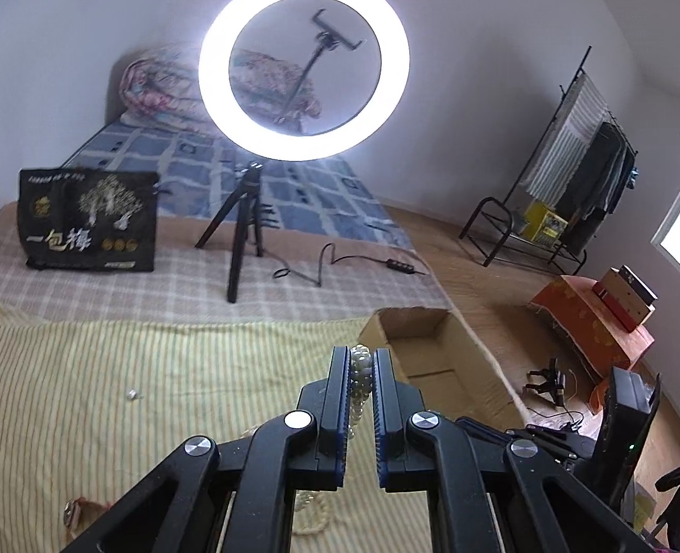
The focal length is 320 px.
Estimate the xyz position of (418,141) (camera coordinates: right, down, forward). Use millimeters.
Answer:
(467, -818, 1797)

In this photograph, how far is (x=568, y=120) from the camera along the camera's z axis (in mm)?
1462

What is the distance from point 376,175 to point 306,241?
4.477 feet

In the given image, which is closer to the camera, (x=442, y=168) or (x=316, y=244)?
(x=316, y=244)

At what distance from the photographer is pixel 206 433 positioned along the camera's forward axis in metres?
0.29

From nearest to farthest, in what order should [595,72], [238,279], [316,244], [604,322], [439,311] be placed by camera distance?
1. [238,279]
2. [439,311]
3. [316,244]
4. [604,322]
5. [595,72]

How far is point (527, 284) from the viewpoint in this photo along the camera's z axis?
1962 mm

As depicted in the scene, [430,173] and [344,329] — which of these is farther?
[430,173]

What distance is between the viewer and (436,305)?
65.7 cm

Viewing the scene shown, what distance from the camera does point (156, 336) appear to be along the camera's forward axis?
353mm

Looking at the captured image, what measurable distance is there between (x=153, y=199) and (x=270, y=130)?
0.19 metres

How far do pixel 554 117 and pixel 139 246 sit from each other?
2.14 meters

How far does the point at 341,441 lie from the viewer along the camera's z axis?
2.95 inches

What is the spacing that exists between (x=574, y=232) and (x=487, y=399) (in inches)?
92.55

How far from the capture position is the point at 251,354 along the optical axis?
398 millimetres

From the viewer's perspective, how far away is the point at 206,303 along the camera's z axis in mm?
436

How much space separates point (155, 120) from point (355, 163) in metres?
1.17

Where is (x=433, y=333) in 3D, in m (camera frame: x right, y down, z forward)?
(0.166, 0.102, 0.552)

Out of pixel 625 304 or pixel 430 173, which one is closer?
pixel 625 304

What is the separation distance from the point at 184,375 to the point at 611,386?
0.41 meters

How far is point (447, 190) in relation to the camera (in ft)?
6.89

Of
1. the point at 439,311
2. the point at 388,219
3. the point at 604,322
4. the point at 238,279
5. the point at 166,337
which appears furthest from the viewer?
the point at 604,322

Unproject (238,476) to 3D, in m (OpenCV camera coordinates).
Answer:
(-0.025, 0.049, 0.065)
